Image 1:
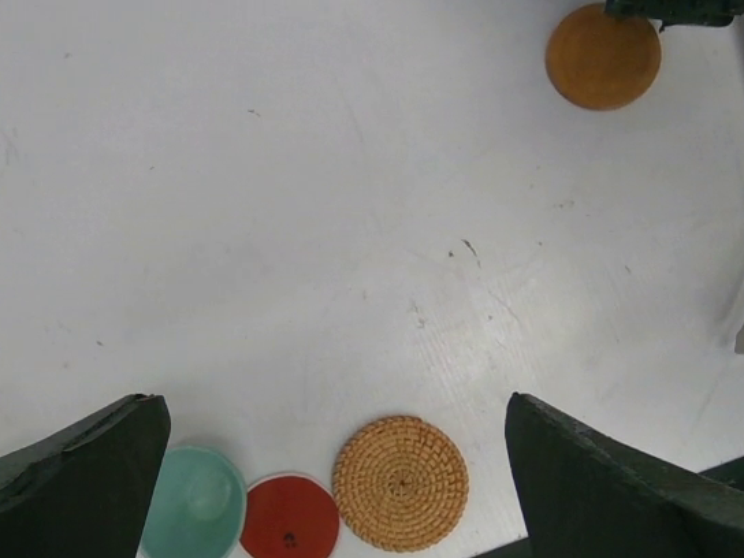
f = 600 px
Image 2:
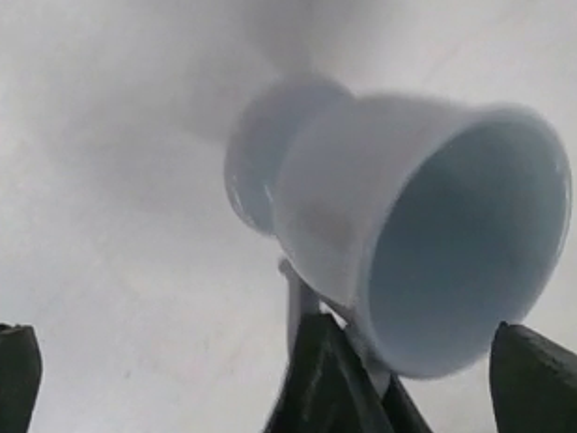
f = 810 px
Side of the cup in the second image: right.
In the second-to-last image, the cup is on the left.
